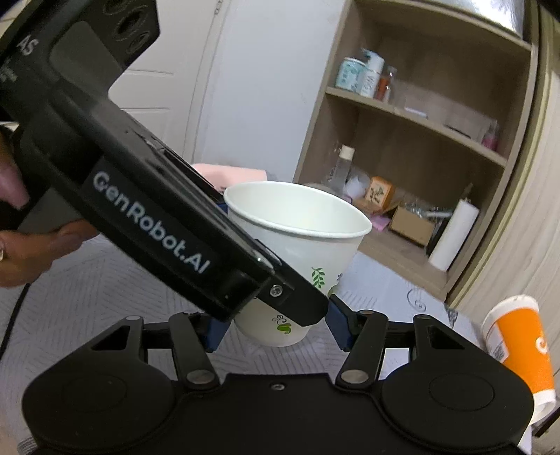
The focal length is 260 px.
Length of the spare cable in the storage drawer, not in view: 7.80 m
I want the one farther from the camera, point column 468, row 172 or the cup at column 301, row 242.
Point column 468, row 172.
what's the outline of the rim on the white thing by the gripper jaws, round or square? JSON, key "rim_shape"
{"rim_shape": "round"}
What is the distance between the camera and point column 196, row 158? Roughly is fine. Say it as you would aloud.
One hundred thirty-eight centimetres.
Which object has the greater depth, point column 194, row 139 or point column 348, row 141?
Point column 194, row 139.
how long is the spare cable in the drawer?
The spare cable is 7.80 m long.
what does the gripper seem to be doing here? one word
Grasping
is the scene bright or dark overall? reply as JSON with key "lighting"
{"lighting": "bright"}
